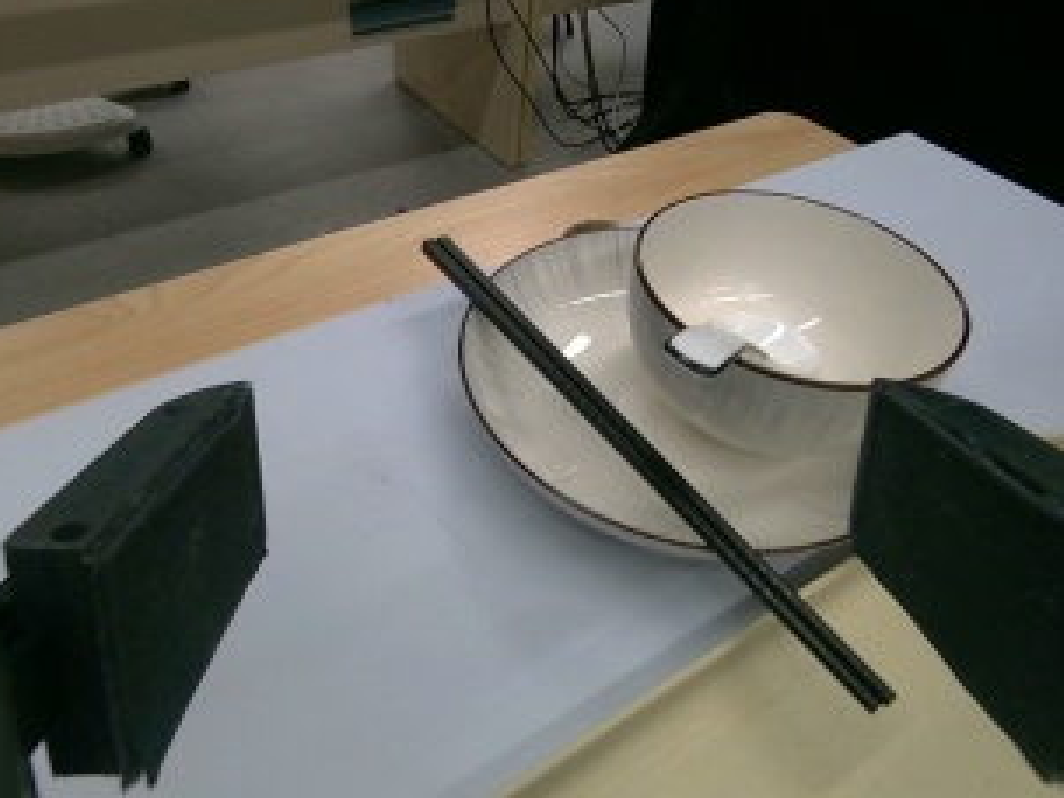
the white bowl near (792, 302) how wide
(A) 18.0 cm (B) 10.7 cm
B
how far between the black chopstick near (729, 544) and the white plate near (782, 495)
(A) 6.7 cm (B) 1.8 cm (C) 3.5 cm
A
